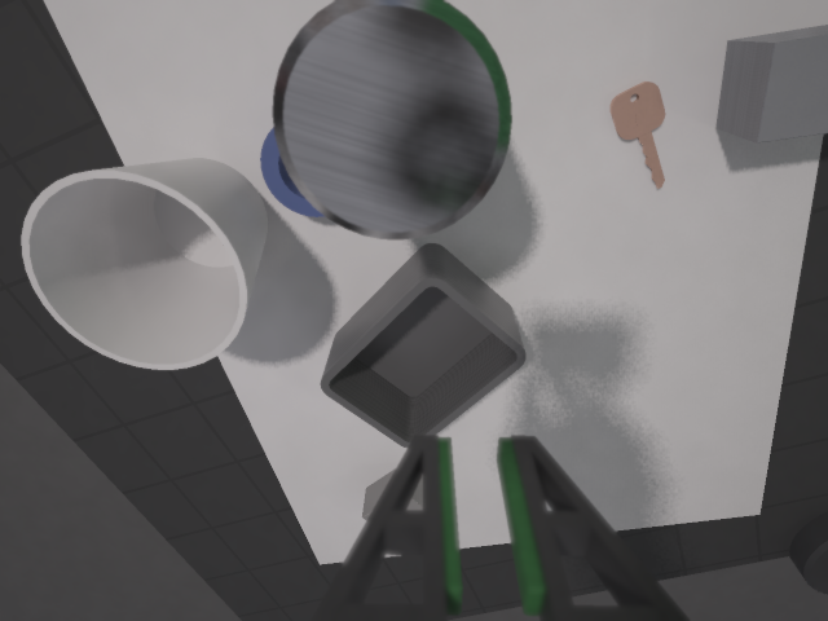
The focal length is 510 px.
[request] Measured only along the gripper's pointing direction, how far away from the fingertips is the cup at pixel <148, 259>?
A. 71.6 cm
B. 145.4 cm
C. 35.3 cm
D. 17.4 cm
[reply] D
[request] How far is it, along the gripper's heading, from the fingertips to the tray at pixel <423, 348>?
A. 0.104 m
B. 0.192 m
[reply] B
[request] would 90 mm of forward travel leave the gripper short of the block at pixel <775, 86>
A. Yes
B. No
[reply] A
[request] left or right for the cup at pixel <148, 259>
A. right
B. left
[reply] B
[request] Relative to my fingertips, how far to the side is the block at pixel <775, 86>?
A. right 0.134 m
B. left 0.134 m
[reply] A
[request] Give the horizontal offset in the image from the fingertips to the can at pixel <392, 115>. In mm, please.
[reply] Left 18 mm.
